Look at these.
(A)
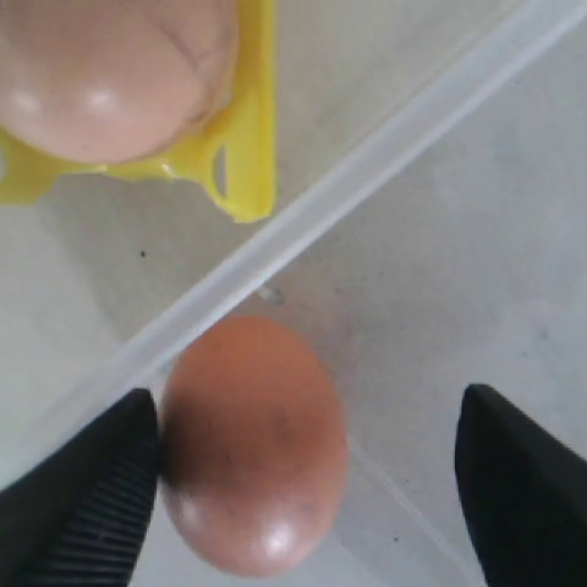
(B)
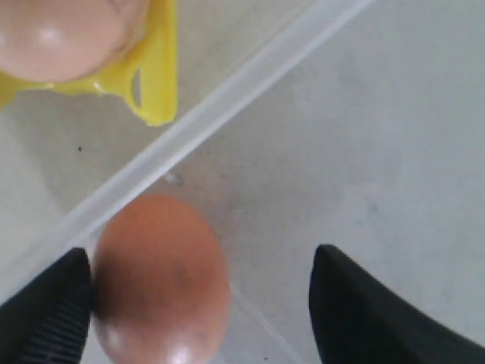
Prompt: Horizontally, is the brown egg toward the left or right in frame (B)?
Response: left

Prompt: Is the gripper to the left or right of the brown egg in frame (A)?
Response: right

